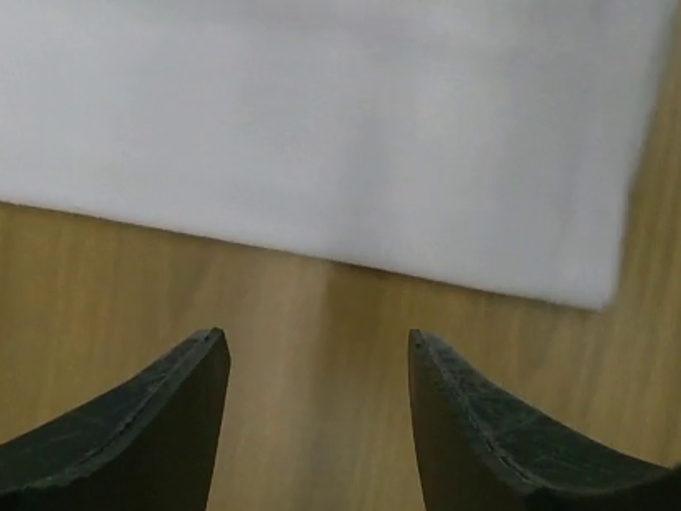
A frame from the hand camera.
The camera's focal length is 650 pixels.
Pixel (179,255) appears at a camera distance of 25.6 centimetres.
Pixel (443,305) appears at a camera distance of 24.3 centimetres.
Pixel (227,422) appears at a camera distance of 25.5 centimetres.
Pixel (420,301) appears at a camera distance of 24.4 centimetres.
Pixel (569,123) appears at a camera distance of 23.5 centimetres.
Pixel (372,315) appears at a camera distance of 24.6 centimetres.
